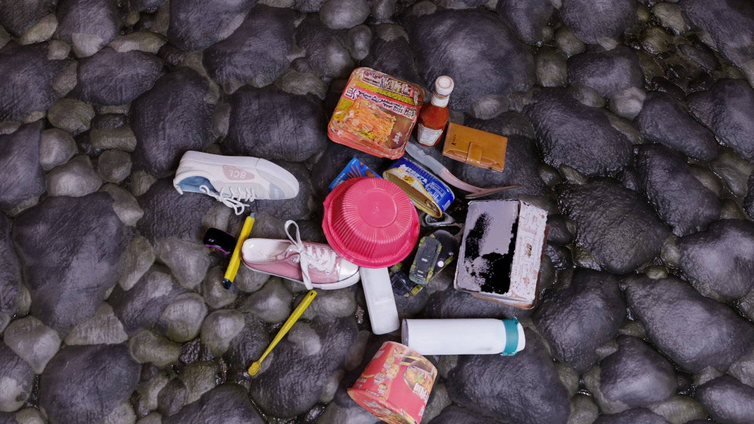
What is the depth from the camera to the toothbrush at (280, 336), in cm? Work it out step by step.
Opposite edges: (315, 290), (249, 374)
Actual size across the line of sight ≈ 19.9 cm
Apparent size = √((315 − 249)² + (374 − 290)²) = 107 px
Focal length ≈ 540 px
Distance = focal length × actual size ÷ apparent size = 540 × 19.9 ÷ 107 = 100.4 cm
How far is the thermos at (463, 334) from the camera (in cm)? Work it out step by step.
Opposite edges: (401, 339), (525, 337)
Actual size across the line of sight ≈ 22.9 cm
Apparent size = √((525 − 401)² + (339 − 337)²) = 124 px
Distance = focal length × actual size ÷ apparent size = 540 × 22.9 ÷ 124 = 99.7 cm
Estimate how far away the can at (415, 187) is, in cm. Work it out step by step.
Opposite edges: (390, 165), (448, 207)
Actual size across the line of sight ≈ 14.4 cm
Apparent size = √((448 − 390)² + (207 − 165)²) = 72 px
Distance = focal length × actual size ÷ apparent size = 540 × 14.4 ÷ 72 = 108.0 cm
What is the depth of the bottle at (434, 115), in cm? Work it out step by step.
Opposite edges: (451, 78), (421, 145)
Actual size across the line of sight ≈ 14.4 cm
Apparent size = √((451 − 421)² + (145 − 78)²) = 73 px
Distance = focal length × actual size ÷ apparent size = 540 × 14.4 ÷ 73 = 106.5 cm
